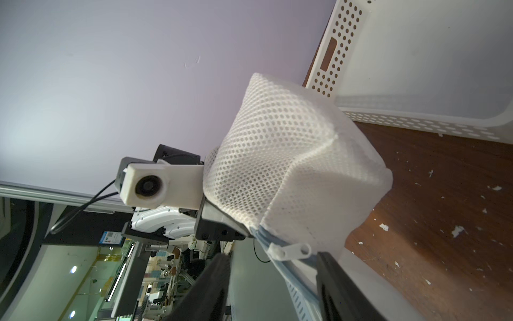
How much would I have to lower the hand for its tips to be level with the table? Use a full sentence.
The fingertips are 24.5 centimetres off the table.

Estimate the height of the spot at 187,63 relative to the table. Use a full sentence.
Relative to the table, the height of the spot at 187,63 is 36.6 centimetres.

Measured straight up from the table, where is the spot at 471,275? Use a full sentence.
Measured up from the table, the spot at 471,275 is at 0.0 centimetres.

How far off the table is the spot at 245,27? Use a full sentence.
Measured up from the table, the spot at 245,27 is at 22.6 centimetres.

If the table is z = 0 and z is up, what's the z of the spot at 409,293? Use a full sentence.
Relative to the table, the height of the spot at 409,293 is 0.0 centimetres.

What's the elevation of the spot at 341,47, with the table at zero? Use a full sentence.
The spot at 341,47 is 3.7 centimetres above the table.

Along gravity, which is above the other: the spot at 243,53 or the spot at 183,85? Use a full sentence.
Of the spot at 243,53 and the spot at 183,85, the spot at 183,85 is higher.

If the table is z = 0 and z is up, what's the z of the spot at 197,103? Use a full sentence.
Relative to the table, the height of the spot at 197,103 is 30.9 centimetres.

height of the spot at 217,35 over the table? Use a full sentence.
The spot at 217,35 is 29.9 centimetres above the table.

